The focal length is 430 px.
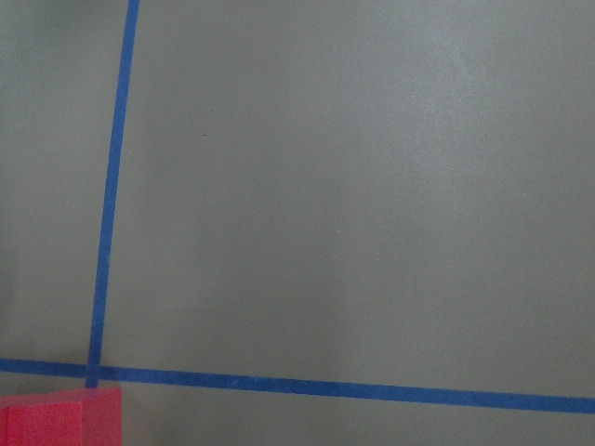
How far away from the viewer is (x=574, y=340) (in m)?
0.289

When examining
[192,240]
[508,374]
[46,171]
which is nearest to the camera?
[508,374]

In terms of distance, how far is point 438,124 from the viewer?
324 millimetres

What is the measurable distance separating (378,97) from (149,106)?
0.187 metres

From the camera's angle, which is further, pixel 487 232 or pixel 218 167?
pixel 218 167

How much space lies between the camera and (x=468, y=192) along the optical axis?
1.026 feet

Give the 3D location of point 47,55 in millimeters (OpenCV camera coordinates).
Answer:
(-218, -145, 373)

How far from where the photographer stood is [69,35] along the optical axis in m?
0.374

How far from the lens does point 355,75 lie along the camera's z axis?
1.107ft

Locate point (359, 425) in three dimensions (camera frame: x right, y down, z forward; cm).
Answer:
(4.3, 14.1, 29.6)

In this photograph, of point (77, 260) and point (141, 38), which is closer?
point (77, 260)

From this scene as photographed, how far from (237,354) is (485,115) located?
0.256m

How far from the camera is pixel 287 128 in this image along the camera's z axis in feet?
1.106

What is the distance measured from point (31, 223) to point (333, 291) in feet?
0.823

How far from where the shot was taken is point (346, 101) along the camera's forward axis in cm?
33.5

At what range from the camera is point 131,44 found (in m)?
0.365

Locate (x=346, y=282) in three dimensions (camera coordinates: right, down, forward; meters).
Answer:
(0.036, 0.045, 0.313)

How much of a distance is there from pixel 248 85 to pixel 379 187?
13.4 cm

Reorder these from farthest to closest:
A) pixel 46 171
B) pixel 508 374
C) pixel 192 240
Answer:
pixel 46 171
pixel 192 240
pixel 508 374

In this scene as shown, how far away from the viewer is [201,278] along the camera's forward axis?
32.6 cm

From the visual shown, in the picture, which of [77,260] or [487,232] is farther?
[77,260]

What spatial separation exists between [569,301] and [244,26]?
1.057 feet

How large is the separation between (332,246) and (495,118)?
15.4 centimetres
